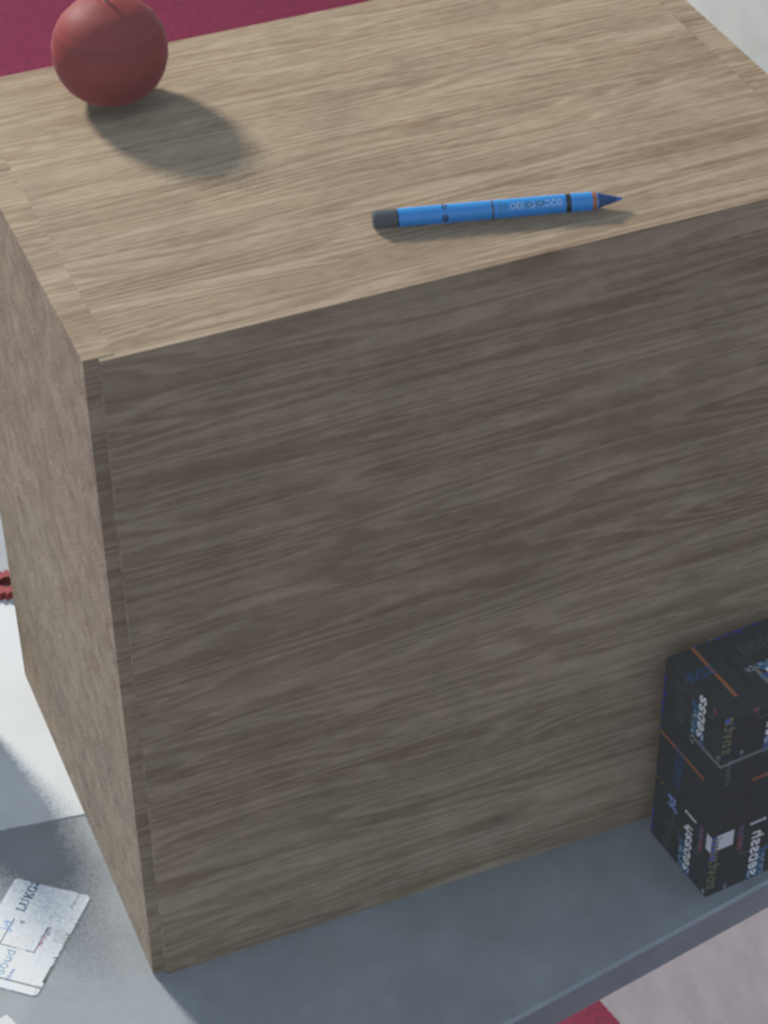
Q: Farther one, the spot at pixel (520, 311) or the card at (34, 932)?
A: card at (34, 932)
Q: What depth would a depth sensor at the camera report for the pen at (490, 209)? Use meters. Digits only.
A: 1.26
Q: Need depth of the spot at pixel (507, 557) from the camera. Use meters. Digits only.
A: 1.37
